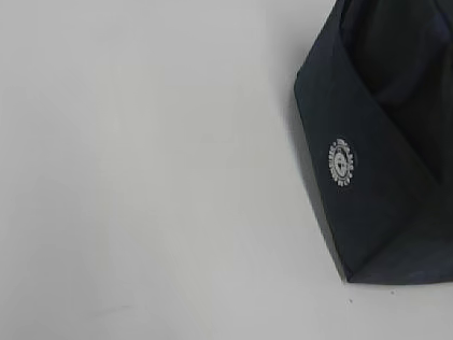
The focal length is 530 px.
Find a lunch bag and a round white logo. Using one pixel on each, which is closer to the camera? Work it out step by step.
Lunch bag: pixel (438, 121), depth ≈ 25.7 cm
Round white logo: pixel (344, 161), depth ≈ 34.2 cm
Comparison: 25.7 < 34.2
Answer: lunch bag
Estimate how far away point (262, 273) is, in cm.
35.7
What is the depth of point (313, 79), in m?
0.38
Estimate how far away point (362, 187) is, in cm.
32.4
